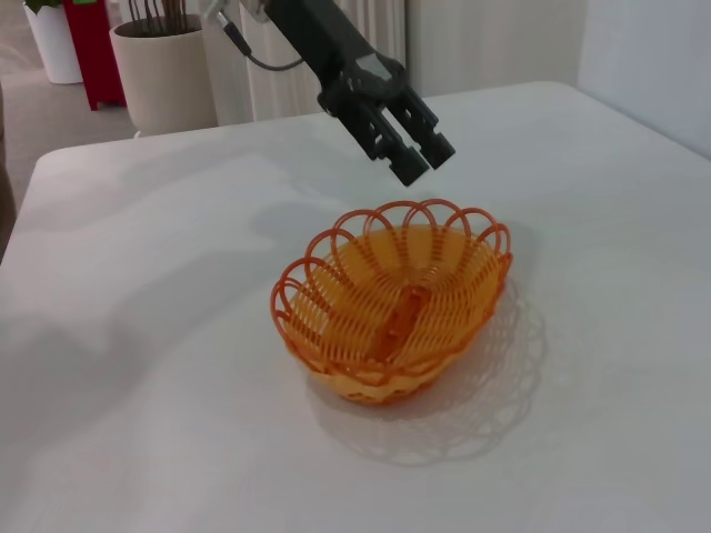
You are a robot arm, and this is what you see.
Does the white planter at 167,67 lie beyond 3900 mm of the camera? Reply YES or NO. NO
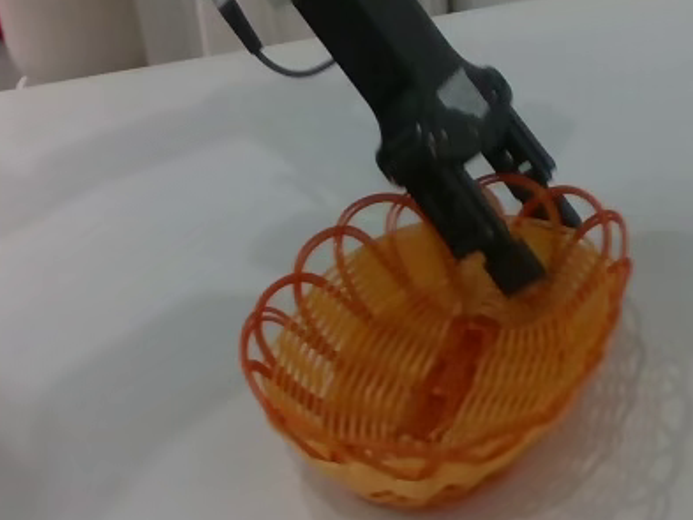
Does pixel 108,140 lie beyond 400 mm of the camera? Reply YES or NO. YES
